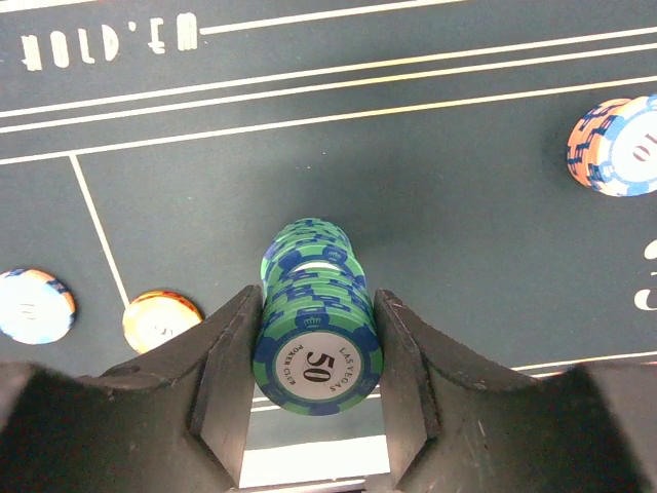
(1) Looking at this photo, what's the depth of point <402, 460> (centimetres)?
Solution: 9.6cm
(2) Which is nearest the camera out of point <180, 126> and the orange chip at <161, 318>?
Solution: point <180, 126>
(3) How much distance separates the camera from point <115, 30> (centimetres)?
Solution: 15.8cm
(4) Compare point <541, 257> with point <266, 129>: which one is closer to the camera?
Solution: point <266, 129>
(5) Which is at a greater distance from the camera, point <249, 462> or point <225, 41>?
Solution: point <249, 462>
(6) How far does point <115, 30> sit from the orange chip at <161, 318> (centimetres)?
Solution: 13.0cm
